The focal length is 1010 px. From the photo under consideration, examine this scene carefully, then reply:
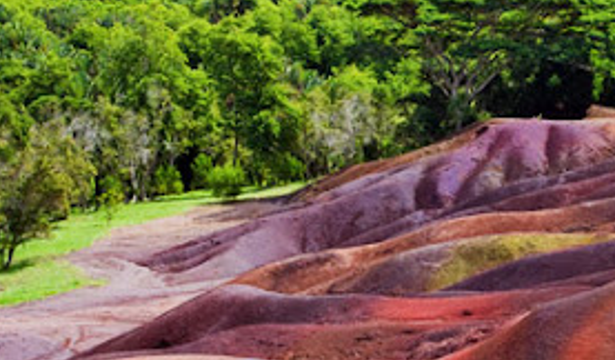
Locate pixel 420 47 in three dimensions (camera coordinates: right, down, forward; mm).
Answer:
(6135, -7176, 54514)

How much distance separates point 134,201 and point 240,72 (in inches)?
420

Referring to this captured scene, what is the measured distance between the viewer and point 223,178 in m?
61.4

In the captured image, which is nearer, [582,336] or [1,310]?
[582,336]

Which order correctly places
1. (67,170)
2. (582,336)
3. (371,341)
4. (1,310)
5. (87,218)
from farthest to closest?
(87,218), (67,170), (1,310), (371,341), (582,336)

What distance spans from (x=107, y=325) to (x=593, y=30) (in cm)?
3299

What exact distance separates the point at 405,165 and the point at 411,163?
0.49 metres

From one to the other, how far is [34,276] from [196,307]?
2051 cm

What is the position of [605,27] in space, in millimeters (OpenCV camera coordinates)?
(16332, -8372, 53980)

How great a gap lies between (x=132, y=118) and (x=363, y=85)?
15708 millimetres

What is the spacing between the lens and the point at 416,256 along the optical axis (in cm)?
2812

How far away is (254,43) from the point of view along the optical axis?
66989mm

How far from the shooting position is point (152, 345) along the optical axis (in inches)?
951

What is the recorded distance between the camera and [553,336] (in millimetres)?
14435

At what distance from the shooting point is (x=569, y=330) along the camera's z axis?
14.4 metres

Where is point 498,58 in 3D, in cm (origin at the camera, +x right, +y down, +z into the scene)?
(1063, -676, 5558)

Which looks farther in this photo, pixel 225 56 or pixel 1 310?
pixel 225 56

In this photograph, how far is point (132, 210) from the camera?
6124 centimetres

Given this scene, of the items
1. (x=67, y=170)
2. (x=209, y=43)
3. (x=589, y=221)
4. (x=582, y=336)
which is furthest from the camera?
(x=209, y=43)

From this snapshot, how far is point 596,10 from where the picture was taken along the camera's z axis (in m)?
53.7

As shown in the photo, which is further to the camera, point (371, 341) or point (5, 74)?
point (5, 74)

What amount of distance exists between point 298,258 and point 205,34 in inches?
1983

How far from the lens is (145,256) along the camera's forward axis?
46.7 m
